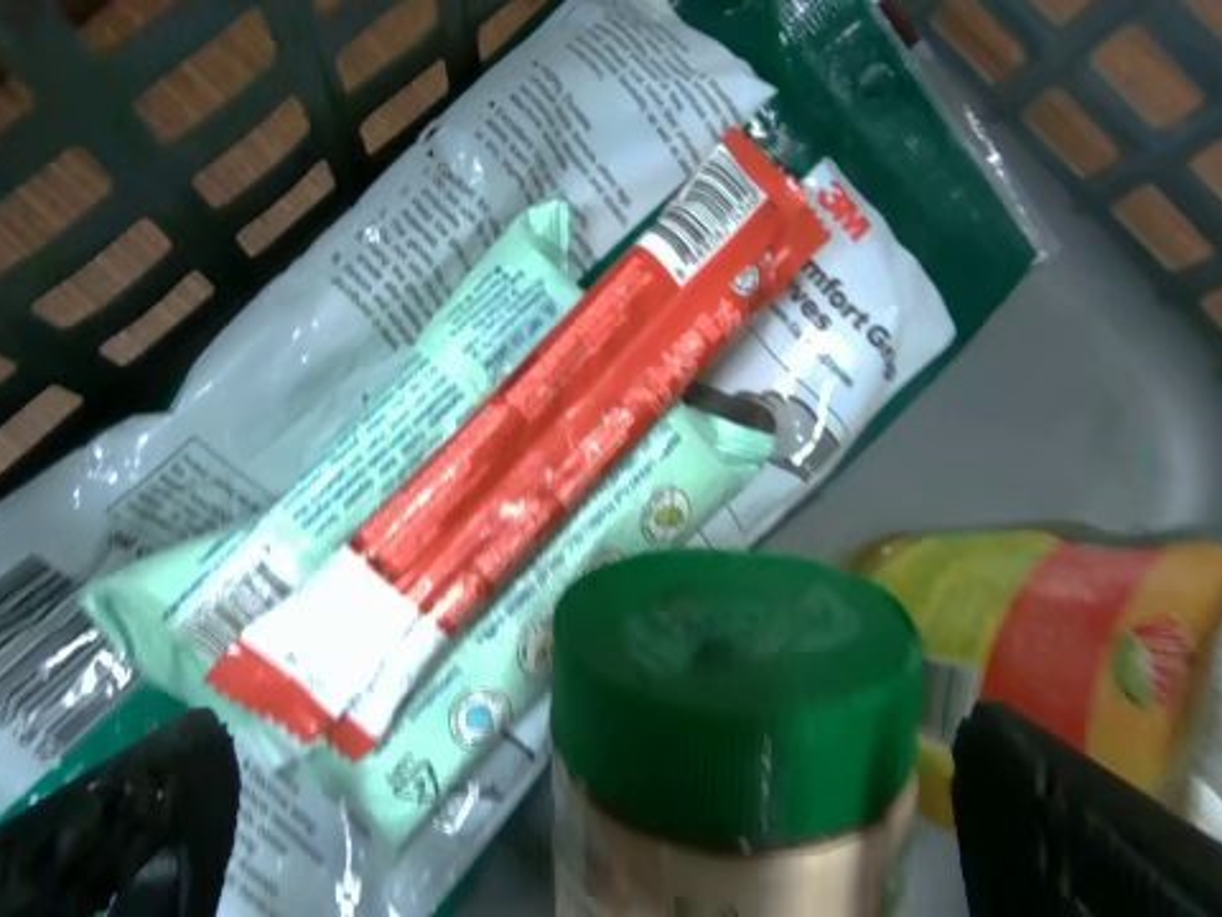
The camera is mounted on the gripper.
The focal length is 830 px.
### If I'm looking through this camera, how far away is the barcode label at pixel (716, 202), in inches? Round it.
7 in

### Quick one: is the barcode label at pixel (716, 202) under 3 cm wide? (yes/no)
yes

